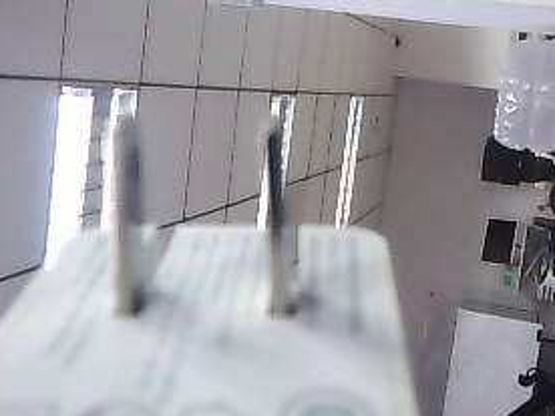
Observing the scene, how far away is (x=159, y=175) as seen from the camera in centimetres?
370.8

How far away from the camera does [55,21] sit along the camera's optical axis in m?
2.930

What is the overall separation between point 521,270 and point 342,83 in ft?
4.662

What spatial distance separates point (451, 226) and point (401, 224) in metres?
0.283

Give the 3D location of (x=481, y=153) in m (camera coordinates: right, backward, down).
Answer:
(1.120, -4.968, -0.298)

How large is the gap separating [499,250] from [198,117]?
6.522ft

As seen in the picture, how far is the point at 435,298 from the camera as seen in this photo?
5.145m

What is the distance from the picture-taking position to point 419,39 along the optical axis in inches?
194.61

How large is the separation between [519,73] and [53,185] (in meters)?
1.627

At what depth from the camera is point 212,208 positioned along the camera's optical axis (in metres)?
4.223

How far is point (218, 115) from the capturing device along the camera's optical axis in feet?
13.601

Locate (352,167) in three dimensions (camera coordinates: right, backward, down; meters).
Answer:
(0.427, -5.145, -0.228)

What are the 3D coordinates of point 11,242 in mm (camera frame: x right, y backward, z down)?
(-831, -2899, 106)

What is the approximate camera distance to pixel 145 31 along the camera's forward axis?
344.4cm

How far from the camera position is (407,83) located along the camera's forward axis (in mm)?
5064

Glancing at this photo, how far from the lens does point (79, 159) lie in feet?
10.424
